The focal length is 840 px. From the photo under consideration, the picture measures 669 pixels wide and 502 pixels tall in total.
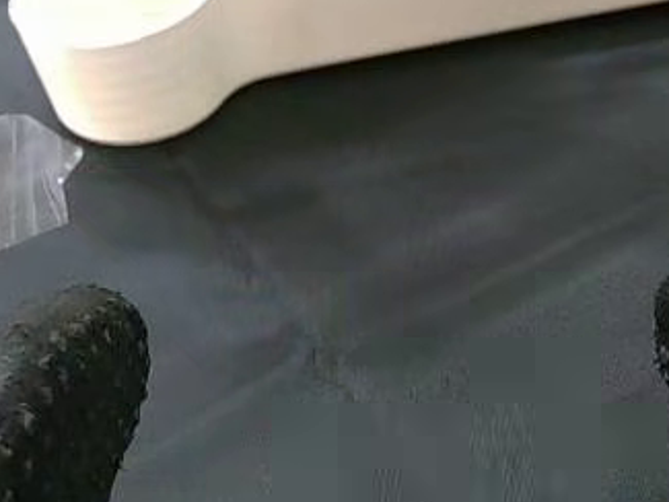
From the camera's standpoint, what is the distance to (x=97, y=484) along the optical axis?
84 mm

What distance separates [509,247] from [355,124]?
5.7 cm

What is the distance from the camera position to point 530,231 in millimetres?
193

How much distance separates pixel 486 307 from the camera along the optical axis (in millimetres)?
180

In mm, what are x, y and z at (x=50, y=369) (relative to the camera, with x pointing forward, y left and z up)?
(75, 26, -11)

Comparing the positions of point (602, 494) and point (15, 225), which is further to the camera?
point (15, 225)

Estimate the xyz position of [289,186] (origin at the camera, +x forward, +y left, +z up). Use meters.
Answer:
(0.208, 0.011, 0.016)

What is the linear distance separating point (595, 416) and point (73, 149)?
0.149 meters

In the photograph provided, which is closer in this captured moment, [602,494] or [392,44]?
[602,494]

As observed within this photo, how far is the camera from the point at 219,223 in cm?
20.2

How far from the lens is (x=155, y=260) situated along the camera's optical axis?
7.71 inches

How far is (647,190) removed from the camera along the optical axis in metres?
0.198

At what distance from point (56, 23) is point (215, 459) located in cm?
11.4

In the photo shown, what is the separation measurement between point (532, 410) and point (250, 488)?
5.6 centimetres

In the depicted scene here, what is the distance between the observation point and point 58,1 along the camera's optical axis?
204 millimetres

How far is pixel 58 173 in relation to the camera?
0.219 m

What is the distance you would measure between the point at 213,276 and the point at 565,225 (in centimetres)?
8.2

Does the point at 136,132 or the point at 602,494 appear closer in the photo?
the point at 602,494

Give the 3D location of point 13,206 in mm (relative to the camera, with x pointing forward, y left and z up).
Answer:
(212, 82, 11)

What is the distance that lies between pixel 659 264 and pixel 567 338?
0.030 metres

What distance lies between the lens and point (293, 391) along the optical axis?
0.170 meters
